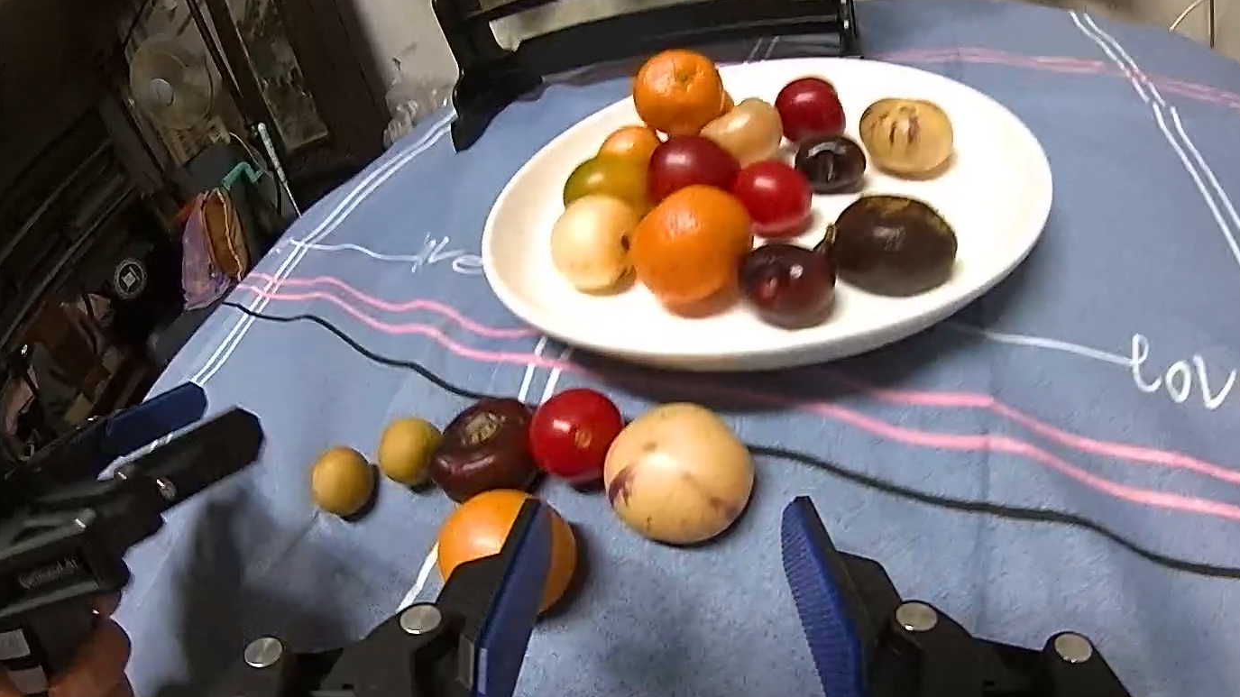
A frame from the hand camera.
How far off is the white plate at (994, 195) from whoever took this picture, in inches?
Its depth is about 7.7 in.

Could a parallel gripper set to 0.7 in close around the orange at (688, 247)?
no

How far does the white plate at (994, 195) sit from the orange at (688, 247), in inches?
Roughly 5.3 in in a straight line.

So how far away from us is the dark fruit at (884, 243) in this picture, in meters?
Depth: 0.173 m.

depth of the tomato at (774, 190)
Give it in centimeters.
I'd say 21.0 cm.

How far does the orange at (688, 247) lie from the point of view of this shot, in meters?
I'd estimate 0.182 m.

